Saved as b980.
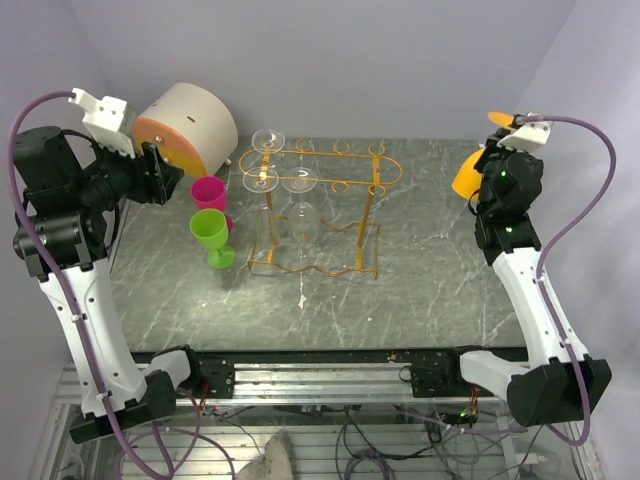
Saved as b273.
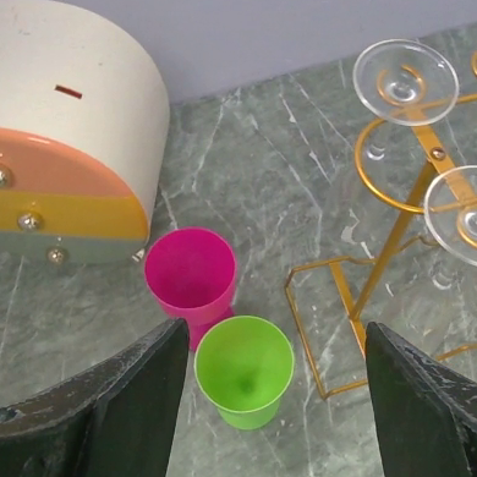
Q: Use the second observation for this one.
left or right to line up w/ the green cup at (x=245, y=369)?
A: left
